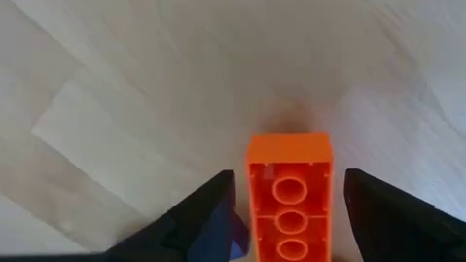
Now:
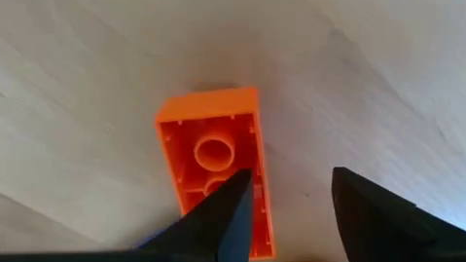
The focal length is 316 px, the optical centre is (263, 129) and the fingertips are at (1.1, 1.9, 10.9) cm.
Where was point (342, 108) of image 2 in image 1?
[395, 126]
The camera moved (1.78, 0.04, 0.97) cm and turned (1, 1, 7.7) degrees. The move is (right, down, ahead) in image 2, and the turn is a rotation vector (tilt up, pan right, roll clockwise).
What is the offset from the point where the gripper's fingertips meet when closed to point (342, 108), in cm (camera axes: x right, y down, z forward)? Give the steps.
Same point in image 1: (395, 126)
Lens distortion: small
Corrected for the turn = (395, 126) rotated by (-1, -1, -7.7) degrees = (387, 114)
Shift in x = 387 − 342 = 45 px
Pixels from centre = 387 − 263 = 124 px
Depth = (focal length × move right − pixels from centre × move ahead) / shift = (316 × 1.78 − 124 × 0.97) / 45 = (562.48 − 120.28) / 45 = 442.2 / 45 = 9.8 cm
Right of the camera = (x − centre x) × depth / focal length = (342 − 263) × 9.8 / 316 = 2.5 cm
Down from the camera = (y − centre y) × depth / focal length = (108 − 129) × 9.8 / 316 = -0.7 cm
Offset = (right, down, depth) − fingertips = (2.5, -0.7, 9.8) − (1.1, 1.9, 10.9) = (1.4, -2.6, -1.1) cm
Is that point where the fingertips would close? no
